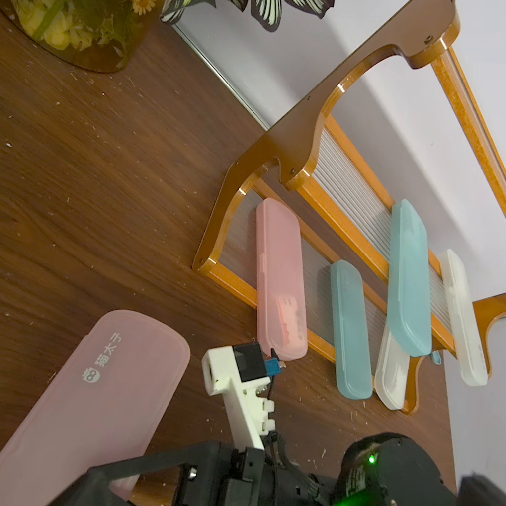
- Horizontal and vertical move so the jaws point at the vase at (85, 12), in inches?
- left 7.8 in; up 6.5 in
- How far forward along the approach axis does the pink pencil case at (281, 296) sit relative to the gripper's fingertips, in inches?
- 12.8 in
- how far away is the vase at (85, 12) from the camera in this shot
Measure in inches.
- 12.6 in
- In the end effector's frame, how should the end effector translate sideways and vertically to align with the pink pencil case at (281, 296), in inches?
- left 0.6 in; down 4.5 in
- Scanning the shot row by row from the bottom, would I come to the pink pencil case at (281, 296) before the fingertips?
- no
